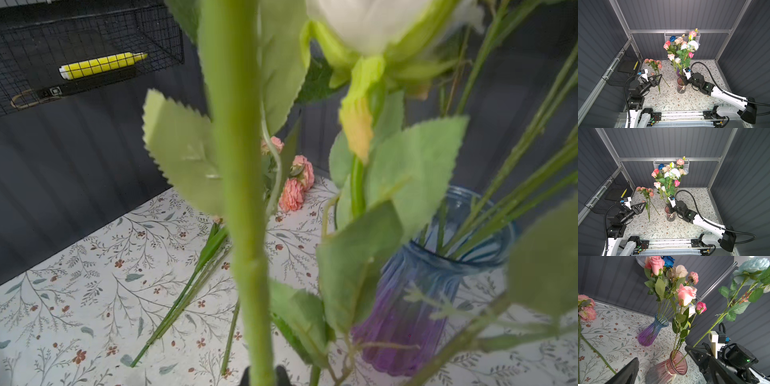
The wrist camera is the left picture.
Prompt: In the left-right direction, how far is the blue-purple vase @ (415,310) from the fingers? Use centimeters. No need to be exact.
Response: Right: 15 cm

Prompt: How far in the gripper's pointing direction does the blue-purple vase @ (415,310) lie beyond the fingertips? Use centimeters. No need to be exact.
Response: 14 cm

